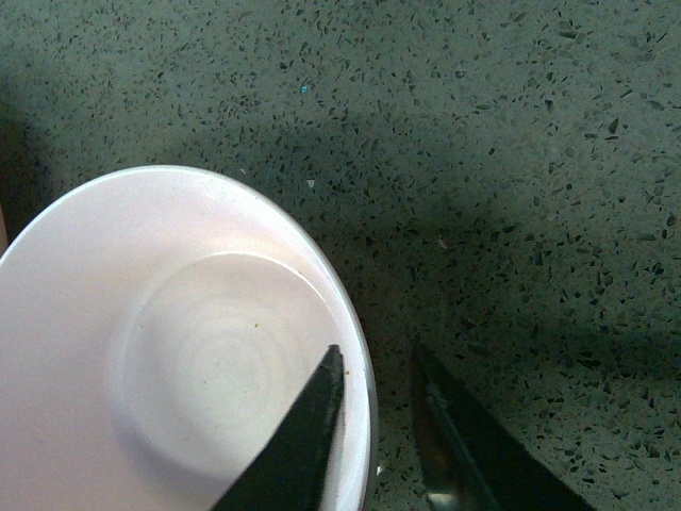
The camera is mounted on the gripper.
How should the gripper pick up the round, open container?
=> Pinch its rim gently with one finger inside and one outside, then lift it while keeping it level.
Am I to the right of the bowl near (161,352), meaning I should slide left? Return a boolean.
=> True
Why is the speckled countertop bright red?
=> It isn't red; it's dark grey-green.
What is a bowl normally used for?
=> Holding or serving food.
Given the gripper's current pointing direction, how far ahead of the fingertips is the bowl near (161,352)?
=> 1.3 inches.
